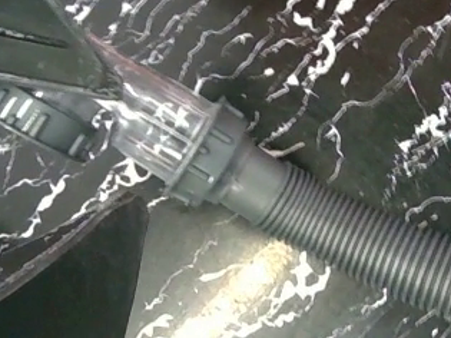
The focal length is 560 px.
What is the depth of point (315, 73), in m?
0.415
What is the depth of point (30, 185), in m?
0.448
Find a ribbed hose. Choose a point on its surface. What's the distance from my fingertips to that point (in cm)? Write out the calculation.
Where the fingertips would meet: pixel (293, 214), depth ~ 14.9 cm
Ribbed hose: pixel (385, 252), depth ~ 32.3 cm
Forward = object depth - fingertip depth = 32.3 - 14.9 = 17.4 cm
Right of the fingertips ~ 5.1 cm
Down from the fingertips ~ 4.5 cm
Straight-line distance = sqrt(forward**2 + right**2 + down**2) = sqrt(17.4**2 + 5.1**2 + 4.5**2) = 18.7 cm
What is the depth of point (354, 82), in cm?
40.5
